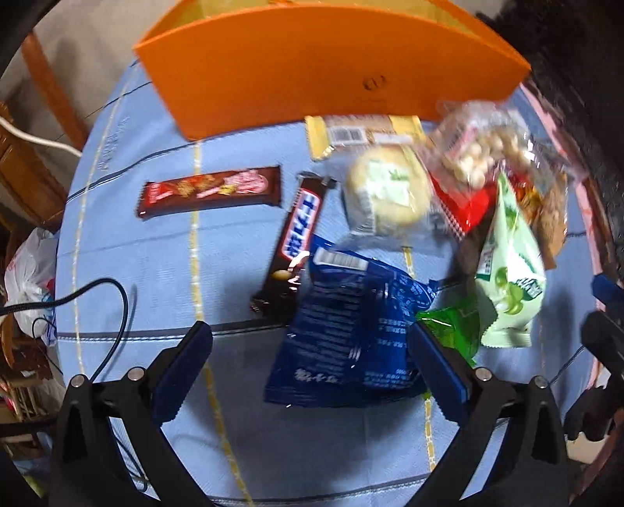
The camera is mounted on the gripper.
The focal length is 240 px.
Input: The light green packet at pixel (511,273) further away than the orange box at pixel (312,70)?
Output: No.
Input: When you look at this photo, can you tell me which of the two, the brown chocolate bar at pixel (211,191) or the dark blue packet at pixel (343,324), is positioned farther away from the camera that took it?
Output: The brown chocolate bar.
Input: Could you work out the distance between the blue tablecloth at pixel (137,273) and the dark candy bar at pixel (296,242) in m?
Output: About 0.133 m.
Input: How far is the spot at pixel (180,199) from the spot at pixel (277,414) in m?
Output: About 0.170 m.
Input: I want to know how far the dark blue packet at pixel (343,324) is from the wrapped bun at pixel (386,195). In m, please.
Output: About 0.074 m.
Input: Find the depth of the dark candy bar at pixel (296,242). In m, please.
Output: About 0.145 m.
